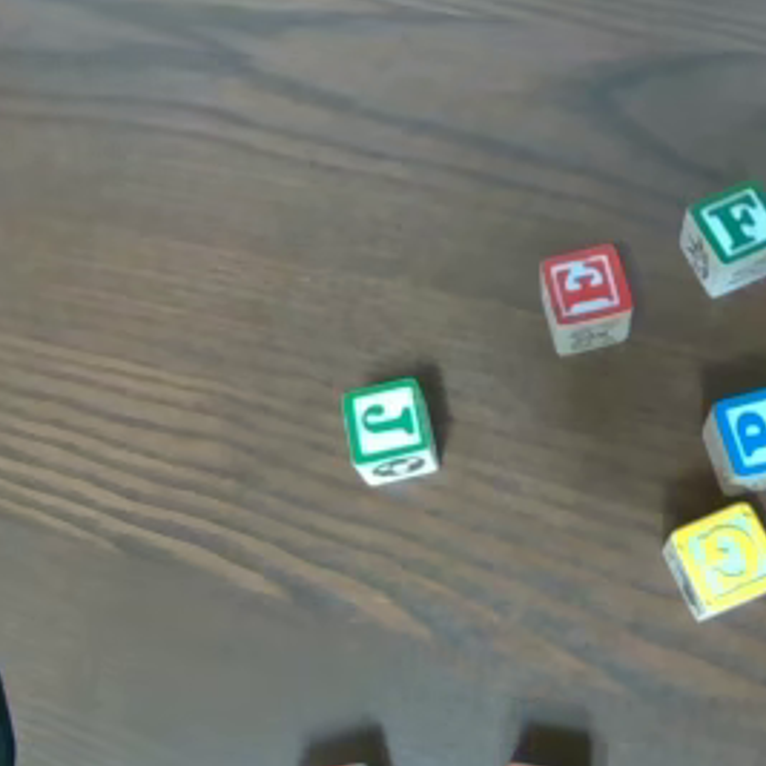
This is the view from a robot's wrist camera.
Question: Not the length, the width: how wide is the picture block located at (583,276)? Answer in mm. A rough figure will do. Spell it out.
Answer: Thirty-three millimetres

Question: Estimate the camera's range to the picture block located at (583,276). Answer in mm. A rough figure will do. Spell it out.
Answer: Three hundred sixty-five millimetres

